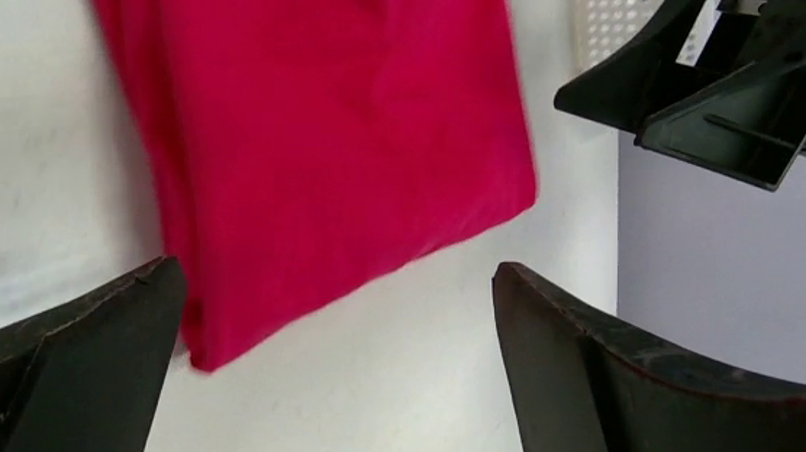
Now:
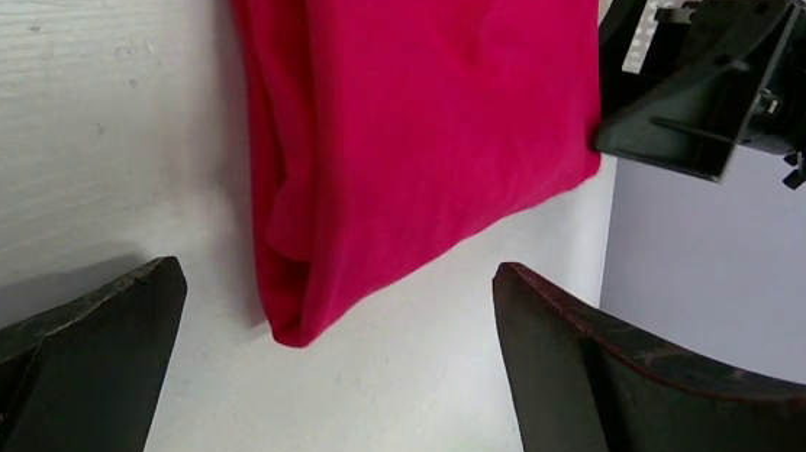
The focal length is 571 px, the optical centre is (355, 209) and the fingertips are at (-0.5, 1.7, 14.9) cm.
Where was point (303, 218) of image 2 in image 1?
[191, 266]
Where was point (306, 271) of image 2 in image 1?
[201, 309]
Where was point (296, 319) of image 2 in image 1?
[203, 350]
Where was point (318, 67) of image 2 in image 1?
[187, 143]
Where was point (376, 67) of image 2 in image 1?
[247, 137]
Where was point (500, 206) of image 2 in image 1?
[413, 245]
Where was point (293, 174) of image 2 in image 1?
[178, 231]
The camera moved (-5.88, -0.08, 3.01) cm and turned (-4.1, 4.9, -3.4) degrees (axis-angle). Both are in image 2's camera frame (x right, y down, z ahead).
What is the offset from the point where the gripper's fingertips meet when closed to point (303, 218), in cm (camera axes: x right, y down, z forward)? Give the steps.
Same point in image 1: (191, 266)
Lens distortion: small
With the camera's turn undone = (191, 266) rotated by (4.1, -4.9, 3.4) degrees = (135, 214)
Shift in x = 135 - 303 = -168 px
Pixels from centre = 135 - 355 = -220 px
Depth = (focal length * move right - pixels from centre * move ahead) / shift = (571 * (-5.88) - (-220) * 3.01) / (-168) = (-3357.48 - (-662.2)) / (-168) = -2695.28 / (-168) = 16.0 cm
Right of the camera = (x - centre x) * depth / focal length = (303 - 355) * 16.0 / 571 = -1.5 cm
Down from the camera = (y - centre y) * depth / focal length = (218 - 209) * 16.0 / 571 = 0.3 cm
From the fingertips = (right, down, depth) - fingertips = (-1.5, 0.3, 16.0) - (-0.5, 1.7, 14.9) = (-1.0, -1.4, 1.1) cm
If I closed now, would that point be between the fingertips? no
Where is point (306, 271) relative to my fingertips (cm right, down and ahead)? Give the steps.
Same point in image 1: (201, 309)
Lens distortion: small
With the camera's turn undone = (201, 309) rotated by (4.1, -4.9, 3.4) degrees = (144, 259)
Shift in x = 144 - 306 = -162 px
Pixels from centre = 144 - 355 = -211 px
Depth = (focal length * move right - pixels from centre * move ahead) / shift = (571 * (-5.88) - (-211) * 3.01) / (-162) = (-3357.48 - (-635.11)) / (-162) = -2722.37 / (-162) = 16.8 cm
Right of the camera = (x - centre x) * depth / focal length = (306 - 355) * 16.8 / 571 = -1.4 cm
Down from the camera = (y - centre y) * depth / focal length = (271 - 209) * 16.8 / 571 = 1.8 cm
From the fingertips = (right, down, depth) - fingertips = (-1.4, 1.8, 16.8) - (-0.5, 1.7, 14.9) = (-0.9, 0.1, 1.9) cm
If I closed now, would that point be between the fingertips? maybe
